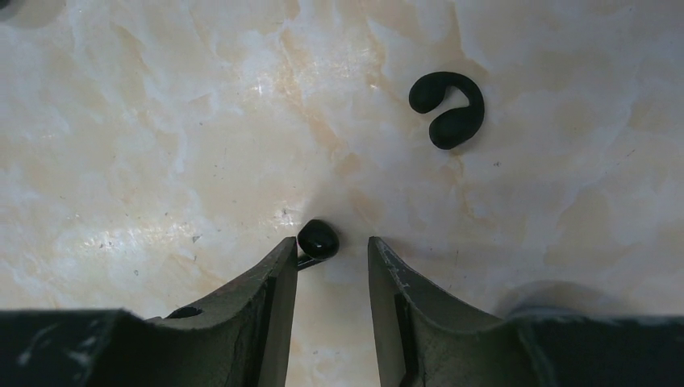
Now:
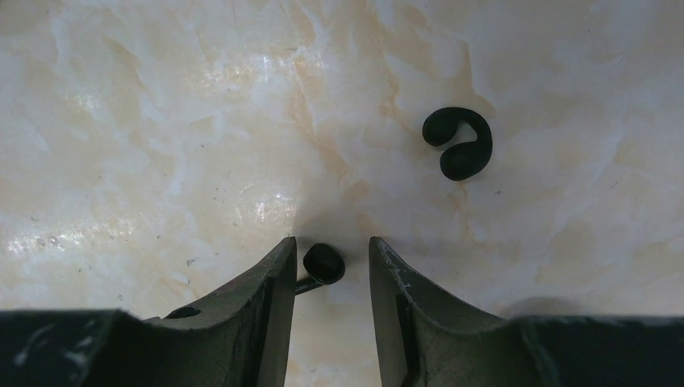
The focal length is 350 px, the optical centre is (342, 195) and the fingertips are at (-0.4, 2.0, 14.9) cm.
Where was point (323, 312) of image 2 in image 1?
[322, 291]
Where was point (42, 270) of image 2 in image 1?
[71, 245]
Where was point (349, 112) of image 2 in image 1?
[336, 83]
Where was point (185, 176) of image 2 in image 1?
[187, 154]
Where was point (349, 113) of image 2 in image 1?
[336, 84]
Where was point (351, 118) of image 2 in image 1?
[338, 89]
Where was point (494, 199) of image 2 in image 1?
[493, 171]
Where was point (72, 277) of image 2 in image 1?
[96, 252]
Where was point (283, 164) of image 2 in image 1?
[275, 139]
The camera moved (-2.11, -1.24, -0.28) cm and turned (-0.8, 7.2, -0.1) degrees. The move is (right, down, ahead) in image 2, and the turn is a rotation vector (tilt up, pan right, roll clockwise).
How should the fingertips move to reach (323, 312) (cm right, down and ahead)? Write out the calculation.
Same point in image 1: (322, 291)
Lens distortion: small
Without the rotation = (322, 291) rotated by (0.8, -7.2, 0.1) degrees = (277, 287)
Disparity in x = 277 - 323 = -46 px
Pixels from centre = 277 - 342 = -65 px
Depth = (focal length × move right - pixels from centre × move ahead) / disparity = (350 × (-2.11) - (-65) × (-0.28)) / (-46) = (-738.5 - 18.2) / (-46) = -756.7 / (-46) = 16.4 cm
Right of the camera = (x - centre x) × depth / focal length = (323 - 342) × 16.4 / 350 = -0.9 cm
Down from the camera = (y - centre y) × depth / focal length = (312 - 195) × 16.4 / 350 = 5.5 cm
Offset = (right, down, depth) - fingertips = (-0.9, 5.5, 16.4) - (-0.4, 2.0, 14.9) = (-0.5, 3.5, 1.5) cm
Between the fingers? no
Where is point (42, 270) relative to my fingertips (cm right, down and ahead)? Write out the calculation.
Same point in image 1: (71, 245)
Lens distortion: small
Without the rotation = (71, 245) rotated by (0.8, -7.2, 0.1) degrees = (-7, 245)
Disparity in x = -7 - 42 = -49 px
Pixels from centre = -7 - 342 = -349 px
Depth = (focal length × move right - pixels from centre × move ahead) / disparity = (350 × (-2.11) - (-349) × (-0.28)) / (-49) = (-738.5 - 97.72) / (-49) = -836.22 / (-49) = 17.1 cm
Right of the camera ≈ -14.9 cm
Down from the camera ≈ 3.7 cm
Offset = (right, down, depth) - fingertips = (-14.9, 3.7, 17.1) - (-0.4, 2.0, 14.9) = (-14.5, 1.7, 2.2) cm
Between the fingers? no
